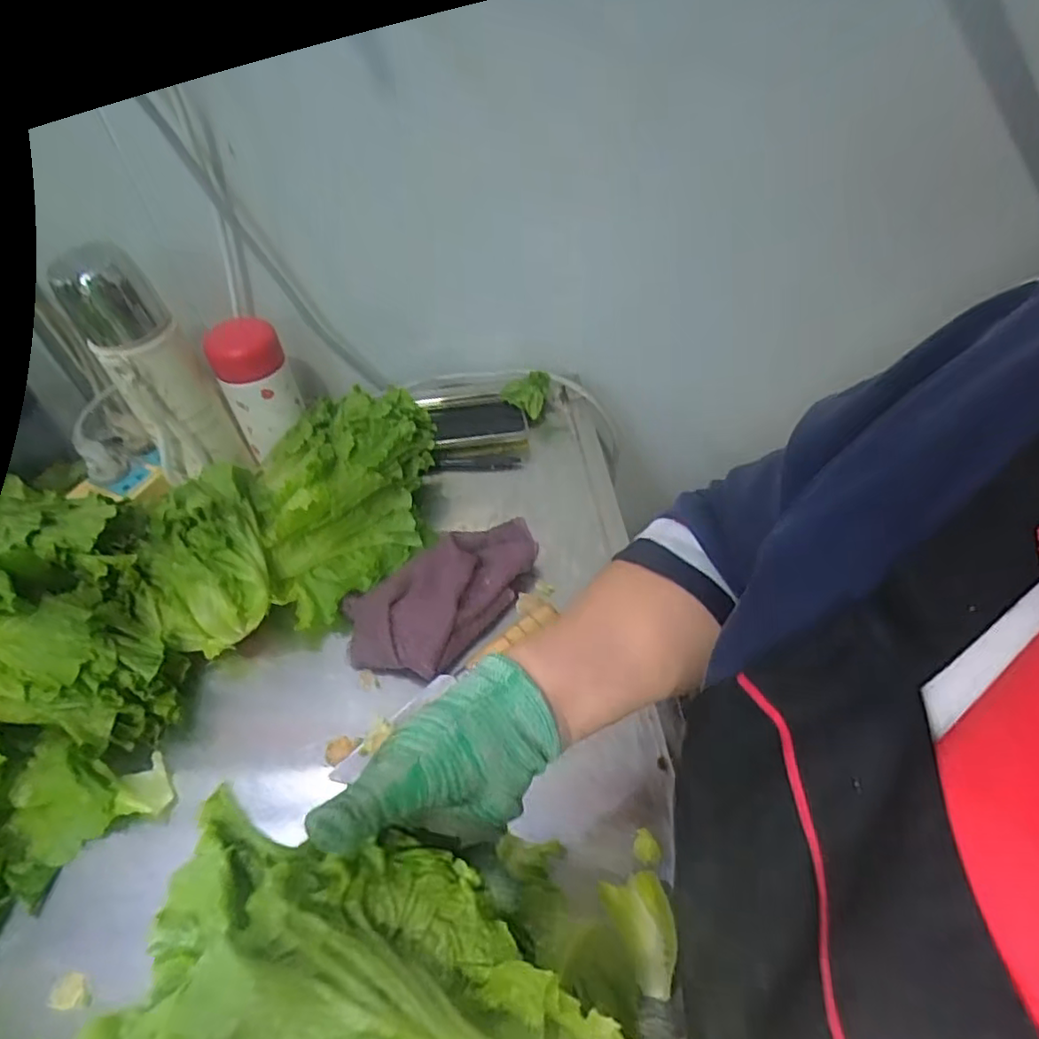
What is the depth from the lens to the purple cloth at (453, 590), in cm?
55.0
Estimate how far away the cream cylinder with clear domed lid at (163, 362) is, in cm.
55.7
